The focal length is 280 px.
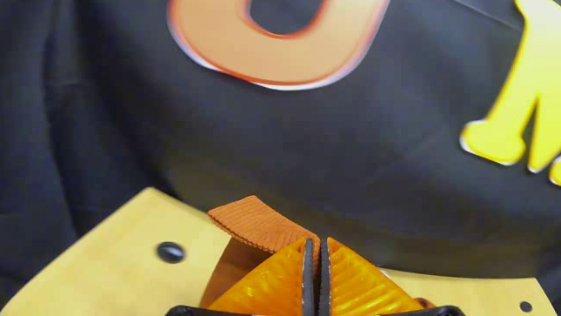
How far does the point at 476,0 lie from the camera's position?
0.219 metres

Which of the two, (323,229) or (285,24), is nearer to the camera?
(285,24)

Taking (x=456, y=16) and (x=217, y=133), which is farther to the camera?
(x=217, y=133)

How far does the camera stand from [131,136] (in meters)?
0.438

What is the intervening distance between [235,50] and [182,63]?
79 millimetres

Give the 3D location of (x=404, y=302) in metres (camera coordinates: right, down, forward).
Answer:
(0.037, 0.055, 0.073)

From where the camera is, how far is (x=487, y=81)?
10.19 inches

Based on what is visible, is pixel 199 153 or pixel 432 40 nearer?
pixel 432 40

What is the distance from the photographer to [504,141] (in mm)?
282

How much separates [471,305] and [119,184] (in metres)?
0.811

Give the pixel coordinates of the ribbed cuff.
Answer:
[259,224]

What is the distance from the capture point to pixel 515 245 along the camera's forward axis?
1.131 ft

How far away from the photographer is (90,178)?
0.514 metres

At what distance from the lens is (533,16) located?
198 mm

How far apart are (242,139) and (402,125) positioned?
0.675ft

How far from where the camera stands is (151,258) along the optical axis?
1.333ft

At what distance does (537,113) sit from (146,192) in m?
0.712

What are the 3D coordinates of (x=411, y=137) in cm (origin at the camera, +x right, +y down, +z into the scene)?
(16.0, -2.5, 31.2)
